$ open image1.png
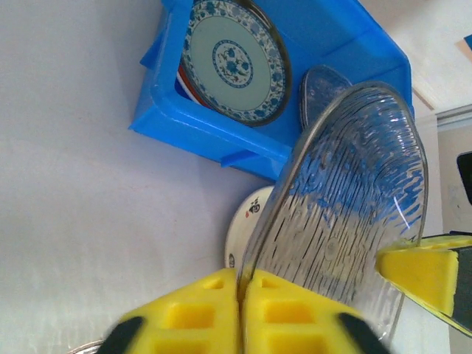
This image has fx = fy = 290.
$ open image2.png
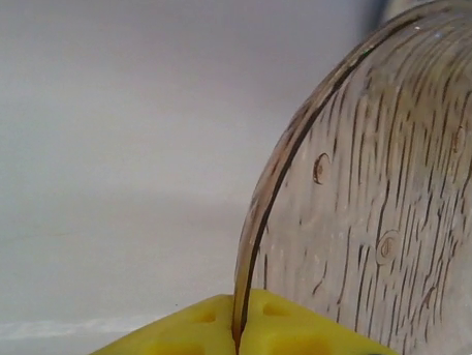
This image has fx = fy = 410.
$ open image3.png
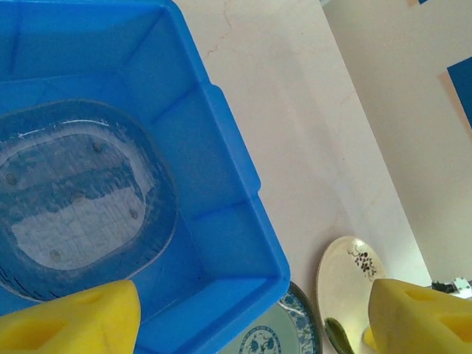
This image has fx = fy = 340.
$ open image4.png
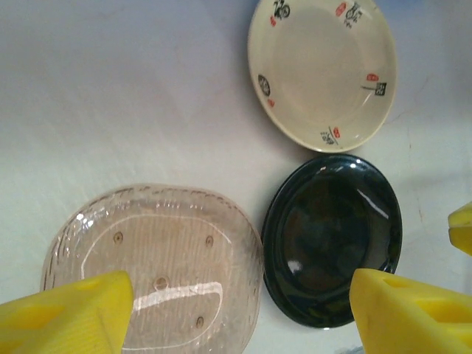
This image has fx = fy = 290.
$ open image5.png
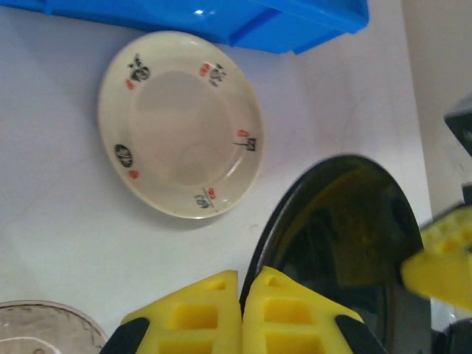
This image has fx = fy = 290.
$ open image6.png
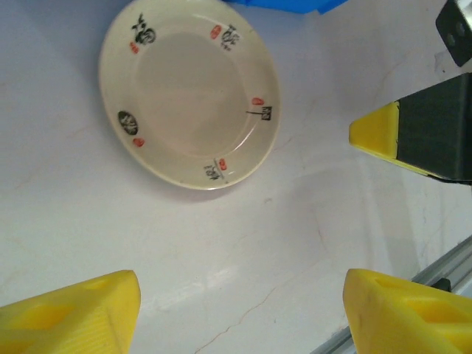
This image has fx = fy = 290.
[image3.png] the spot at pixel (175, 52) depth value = 26.1 centimetres
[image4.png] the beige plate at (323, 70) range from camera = 25.5 centimetres
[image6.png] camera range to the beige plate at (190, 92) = 23.0 centimetres
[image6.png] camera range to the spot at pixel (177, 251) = 22.3 centimetres
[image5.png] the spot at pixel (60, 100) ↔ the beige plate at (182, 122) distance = 8.8 centimetres
